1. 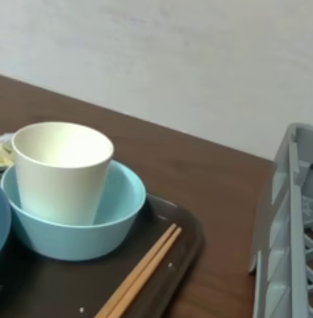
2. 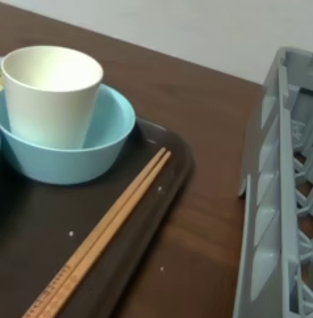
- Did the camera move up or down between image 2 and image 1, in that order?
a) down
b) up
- b
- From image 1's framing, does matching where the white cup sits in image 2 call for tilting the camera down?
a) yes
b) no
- a
